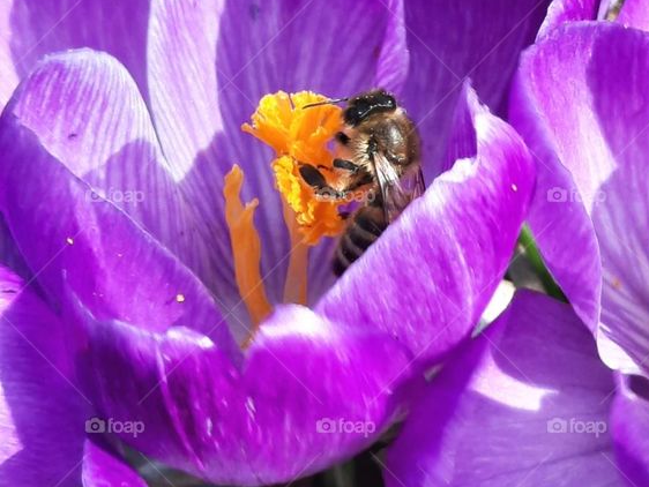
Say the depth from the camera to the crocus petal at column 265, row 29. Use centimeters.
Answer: The crocus petal at column 265, row 29 sits about 15.3 centimeters away.
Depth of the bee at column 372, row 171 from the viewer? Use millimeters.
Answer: It's 141 millimeters away.
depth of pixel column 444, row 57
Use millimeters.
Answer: About 150 millimeters from the camera.
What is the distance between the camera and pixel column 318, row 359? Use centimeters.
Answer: Its depth is about 13.0 centimeters.
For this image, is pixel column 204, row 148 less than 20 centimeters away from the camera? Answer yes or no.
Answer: yes
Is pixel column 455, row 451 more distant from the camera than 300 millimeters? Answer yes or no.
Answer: no
